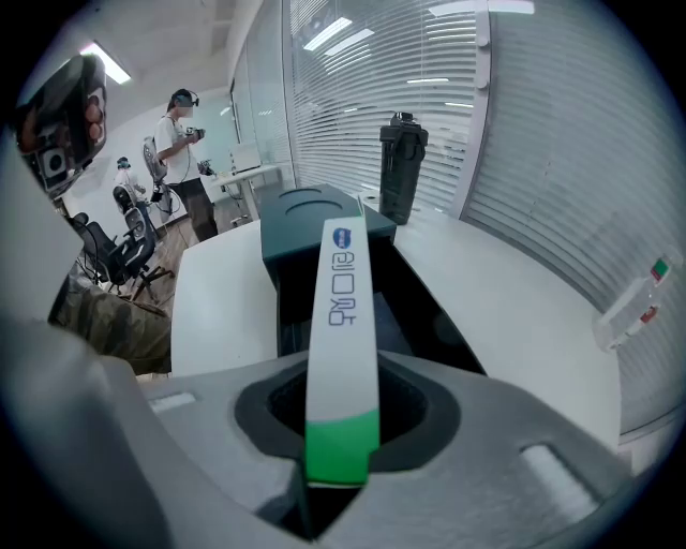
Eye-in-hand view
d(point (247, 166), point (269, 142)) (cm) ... 34
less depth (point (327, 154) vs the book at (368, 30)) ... Not in frame.
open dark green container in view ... True.
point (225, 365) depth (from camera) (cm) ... 13
